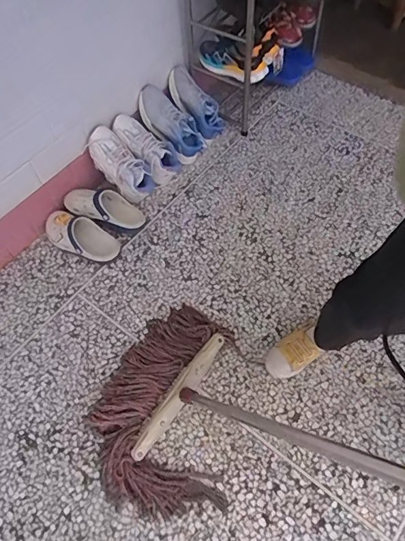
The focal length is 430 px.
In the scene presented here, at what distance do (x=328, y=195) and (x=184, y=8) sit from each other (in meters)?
1.137

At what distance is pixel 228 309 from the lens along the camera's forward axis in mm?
1441

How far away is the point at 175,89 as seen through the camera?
6.669ft

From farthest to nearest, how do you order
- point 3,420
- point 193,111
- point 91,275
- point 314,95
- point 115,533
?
1. point 314,95
2. point 193,111
3. point 91,275
4. point 3,420
5. point 115,533

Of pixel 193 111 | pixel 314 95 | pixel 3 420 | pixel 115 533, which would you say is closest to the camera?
pixel 115 533

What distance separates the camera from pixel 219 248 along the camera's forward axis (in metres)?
1.627

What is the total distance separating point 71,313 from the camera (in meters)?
1.504

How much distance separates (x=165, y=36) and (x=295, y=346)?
1.576 meters

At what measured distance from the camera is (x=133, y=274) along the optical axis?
1.569 m

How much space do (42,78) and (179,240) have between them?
74.9cm

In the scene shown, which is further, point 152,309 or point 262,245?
point 262,245

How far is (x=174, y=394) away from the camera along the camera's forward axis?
1235 mm

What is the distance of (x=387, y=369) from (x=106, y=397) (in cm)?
85.6

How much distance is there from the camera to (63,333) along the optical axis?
1458 mm

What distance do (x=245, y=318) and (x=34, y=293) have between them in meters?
0.782

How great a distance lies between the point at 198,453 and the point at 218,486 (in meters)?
0.097

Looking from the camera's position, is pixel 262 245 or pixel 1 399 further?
pixel 262 245

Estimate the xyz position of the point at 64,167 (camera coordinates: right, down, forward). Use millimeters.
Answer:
(-546, -409, 1701)

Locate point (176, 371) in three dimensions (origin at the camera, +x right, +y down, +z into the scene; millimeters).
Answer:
(-76, 299, 1280)

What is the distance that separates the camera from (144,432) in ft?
3.918

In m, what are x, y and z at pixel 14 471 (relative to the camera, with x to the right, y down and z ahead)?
(-0.547, 0.585, 1.253)

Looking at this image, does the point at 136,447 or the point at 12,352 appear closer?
the point at 136,447

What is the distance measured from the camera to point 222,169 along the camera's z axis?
1.960 metres
